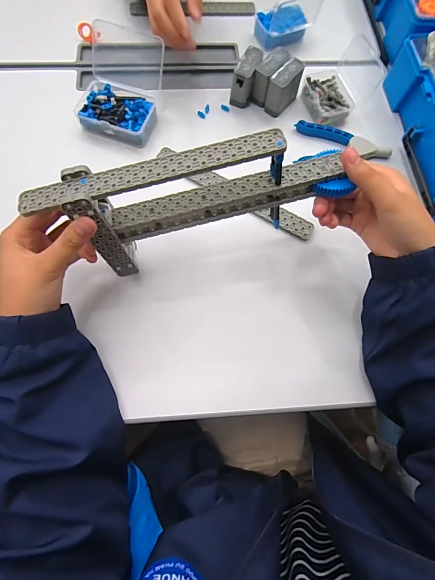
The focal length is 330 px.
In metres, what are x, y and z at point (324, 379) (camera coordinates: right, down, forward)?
(0.121, 0.101, 0.373)

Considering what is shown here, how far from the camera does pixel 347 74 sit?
463 mm

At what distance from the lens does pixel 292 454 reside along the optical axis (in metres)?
0.468

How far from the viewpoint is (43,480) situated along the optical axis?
0.280 metres

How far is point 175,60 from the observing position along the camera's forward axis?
47.9 cm

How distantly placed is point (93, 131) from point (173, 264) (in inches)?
8.85

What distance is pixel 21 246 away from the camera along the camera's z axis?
294 mm

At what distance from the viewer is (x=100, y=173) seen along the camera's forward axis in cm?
28.1

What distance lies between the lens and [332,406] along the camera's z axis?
0.363 metres

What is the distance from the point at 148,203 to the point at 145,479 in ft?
1.096

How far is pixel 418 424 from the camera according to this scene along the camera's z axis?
1.050 ft

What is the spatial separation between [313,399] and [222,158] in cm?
27.2

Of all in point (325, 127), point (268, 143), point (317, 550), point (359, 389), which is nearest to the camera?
point (268, 143)

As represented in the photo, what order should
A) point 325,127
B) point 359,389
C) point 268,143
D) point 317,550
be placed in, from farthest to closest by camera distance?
point 325,127, point 359,389, point 317,550, point 268,143

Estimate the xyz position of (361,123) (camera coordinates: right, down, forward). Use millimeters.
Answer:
(208, -241, 477)

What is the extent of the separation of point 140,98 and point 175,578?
52.2cm

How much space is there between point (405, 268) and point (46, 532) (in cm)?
39.5

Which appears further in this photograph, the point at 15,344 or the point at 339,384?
the point at 339,384

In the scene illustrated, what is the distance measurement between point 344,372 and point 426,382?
3.16 inches

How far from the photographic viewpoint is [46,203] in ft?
0.896

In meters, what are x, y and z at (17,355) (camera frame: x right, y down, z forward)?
(-0.169, 0.055, 0.280)

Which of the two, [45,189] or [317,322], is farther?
[317,322]

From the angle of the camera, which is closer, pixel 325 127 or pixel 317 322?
pixel 317 322
